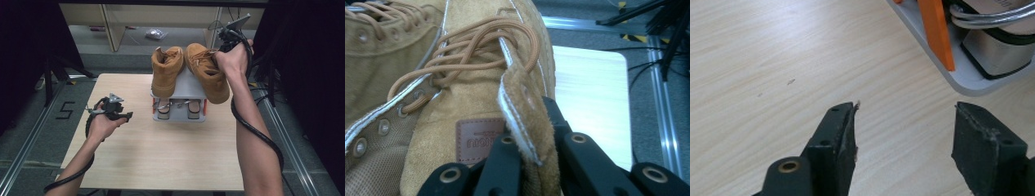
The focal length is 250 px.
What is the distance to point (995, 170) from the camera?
69 mm

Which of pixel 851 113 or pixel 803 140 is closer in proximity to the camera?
pixel 851 113

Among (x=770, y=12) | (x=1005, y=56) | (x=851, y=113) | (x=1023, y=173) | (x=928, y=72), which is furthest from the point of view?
(x=770, y=12)

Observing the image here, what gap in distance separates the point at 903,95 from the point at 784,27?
17.7 cm

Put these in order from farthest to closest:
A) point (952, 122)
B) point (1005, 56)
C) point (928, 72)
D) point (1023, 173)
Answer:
point (928, 72)
point (952, 122)
point (1005, 56)
point (1023, 173)

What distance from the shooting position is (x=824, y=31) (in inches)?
12.08

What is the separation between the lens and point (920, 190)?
197 millimetres

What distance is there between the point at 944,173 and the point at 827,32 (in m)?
0.205

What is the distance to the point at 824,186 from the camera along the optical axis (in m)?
0.076

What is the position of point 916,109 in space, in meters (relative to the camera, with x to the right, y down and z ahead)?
(0.051, 0.010, 0.234)

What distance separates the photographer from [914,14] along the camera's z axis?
11.00 inches

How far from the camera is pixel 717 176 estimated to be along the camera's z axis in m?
0.234

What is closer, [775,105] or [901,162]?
[901,162]

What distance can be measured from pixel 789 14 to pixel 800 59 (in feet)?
0.265

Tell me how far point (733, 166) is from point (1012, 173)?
235mm

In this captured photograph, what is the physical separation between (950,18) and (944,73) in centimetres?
6.1

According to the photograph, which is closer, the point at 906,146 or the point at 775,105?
the point at 906,146

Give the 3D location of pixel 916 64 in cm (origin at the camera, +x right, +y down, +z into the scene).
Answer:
(5.7, -3.4, 25.9)

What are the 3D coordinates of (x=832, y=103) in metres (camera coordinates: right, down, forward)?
(-0.029, 0.005, 0.253)

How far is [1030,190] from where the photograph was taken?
0.059m

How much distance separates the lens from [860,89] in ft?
0.839

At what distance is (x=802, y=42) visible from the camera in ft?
0.994
